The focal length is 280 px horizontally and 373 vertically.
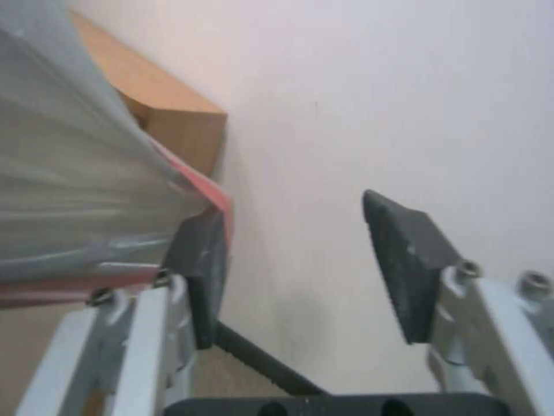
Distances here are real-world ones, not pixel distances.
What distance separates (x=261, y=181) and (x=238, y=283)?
0.692ft

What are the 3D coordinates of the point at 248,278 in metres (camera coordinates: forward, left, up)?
(0.719, 0.076, -0.138)

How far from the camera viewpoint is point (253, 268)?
0.71 metres

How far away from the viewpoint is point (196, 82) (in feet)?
2.14

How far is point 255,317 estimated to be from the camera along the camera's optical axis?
0.74m

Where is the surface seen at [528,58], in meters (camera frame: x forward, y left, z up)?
(0.473, -0.427, 0.189)

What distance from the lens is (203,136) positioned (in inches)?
22.06

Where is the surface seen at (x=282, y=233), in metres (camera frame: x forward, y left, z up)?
(0.680, -0.011, -0.049)

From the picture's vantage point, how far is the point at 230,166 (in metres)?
0.67

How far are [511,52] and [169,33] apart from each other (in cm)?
67.9

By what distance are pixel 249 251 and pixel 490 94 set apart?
55.0 centimetres

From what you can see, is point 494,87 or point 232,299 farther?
point 232,299

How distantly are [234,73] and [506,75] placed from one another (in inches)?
20.74

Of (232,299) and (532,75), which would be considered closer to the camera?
(532,75)

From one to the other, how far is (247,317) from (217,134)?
364 mm

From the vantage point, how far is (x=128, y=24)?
645mm

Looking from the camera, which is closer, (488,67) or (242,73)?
(488,67)

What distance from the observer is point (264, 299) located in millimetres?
726

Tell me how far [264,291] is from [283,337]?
10.7 centimetres

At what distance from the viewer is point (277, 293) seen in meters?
0.71

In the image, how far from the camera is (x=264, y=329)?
2.436 ft
